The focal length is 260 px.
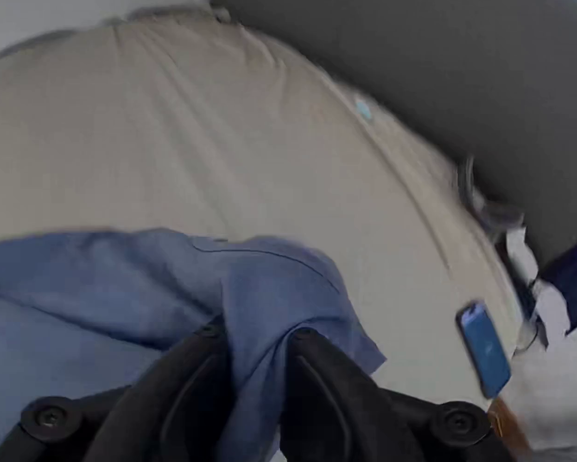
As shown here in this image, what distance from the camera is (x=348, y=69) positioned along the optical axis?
575mm

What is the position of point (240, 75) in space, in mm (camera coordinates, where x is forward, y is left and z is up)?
(498, 99, 336)

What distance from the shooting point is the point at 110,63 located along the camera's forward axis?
1.436 ft

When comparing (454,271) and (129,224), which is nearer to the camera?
(129,224)

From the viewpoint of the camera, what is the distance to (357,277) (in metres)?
0.31

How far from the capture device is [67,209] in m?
0.25

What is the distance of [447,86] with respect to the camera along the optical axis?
1.397 feet

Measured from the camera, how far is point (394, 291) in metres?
0.31

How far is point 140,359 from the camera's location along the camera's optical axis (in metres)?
0.19

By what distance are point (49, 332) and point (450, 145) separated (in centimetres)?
72.2

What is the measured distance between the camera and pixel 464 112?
42.9 centimetres

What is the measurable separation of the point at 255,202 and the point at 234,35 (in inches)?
25.28

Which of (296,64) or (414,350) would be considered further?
(296,64)

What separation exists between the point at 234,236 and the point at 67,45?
844 mm

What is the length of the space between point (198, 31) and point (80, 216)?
2.338ft

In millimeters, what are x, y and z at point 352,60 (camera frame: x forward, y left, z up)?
(553, -170, 413)
